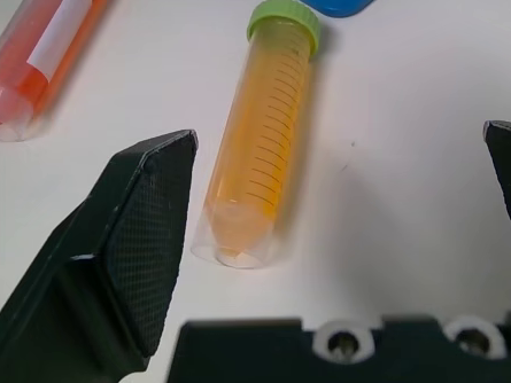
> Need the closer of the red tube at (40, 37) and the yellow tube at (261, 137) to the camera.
The yellow tube.
